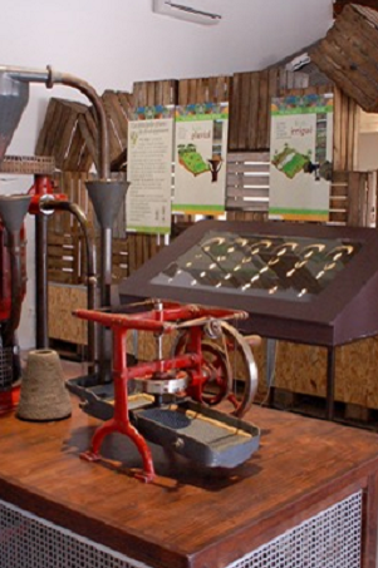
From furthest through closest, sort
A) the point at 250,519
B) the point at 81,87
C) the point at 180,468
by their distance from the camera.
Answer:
1. the point at 81,87
2. the point at 180,468
3. the point at 250,519

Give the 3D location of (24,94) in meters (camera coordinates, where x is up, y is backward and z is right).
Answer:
(0.55, -2.25, -0.48)

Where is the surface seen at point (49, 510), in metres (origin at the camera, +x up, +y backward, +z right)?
(-0.49, -1.69, -0.30)

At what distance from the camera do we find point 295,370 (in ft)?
16.8

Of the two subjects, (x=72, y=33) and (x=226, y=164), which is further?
(x=72, y=33)

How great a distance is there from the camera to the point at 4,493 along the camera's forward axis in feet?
5.95

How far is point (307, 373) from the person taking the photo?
507 centimetres

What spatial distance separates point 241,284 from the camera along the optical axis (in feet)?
14.5

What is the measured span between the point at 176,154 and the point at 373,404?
221cm

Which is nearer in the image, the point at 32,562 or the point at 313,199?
the point at 32,562

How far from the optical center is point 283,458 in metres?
1.98

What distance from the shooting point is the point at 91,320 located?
2029 mm

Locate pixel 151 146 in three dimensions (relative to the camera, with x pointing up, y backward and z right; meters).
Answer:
(1.02, -5.74, -0.28)

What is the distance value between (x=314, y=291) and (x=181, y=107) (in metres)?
2.10

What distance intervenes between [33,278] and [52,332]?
53 centimetres

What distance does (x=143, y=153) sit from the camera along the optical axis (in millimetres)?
5801

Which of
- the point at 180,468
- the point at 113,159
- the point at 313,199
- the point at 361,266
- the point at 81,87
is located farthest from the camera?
the point at 113,159

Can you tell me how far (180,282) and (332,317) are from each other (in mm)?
1191

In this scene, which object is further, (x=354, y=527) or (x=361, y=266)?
(x=361, y=266)

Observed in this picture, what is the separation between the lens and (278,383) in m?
5.21

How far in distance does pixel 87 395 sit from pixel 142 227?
383 cm

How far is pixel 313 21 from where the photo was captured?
10125 millimetres

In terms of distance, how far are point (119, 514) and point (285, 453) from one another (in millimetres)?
561
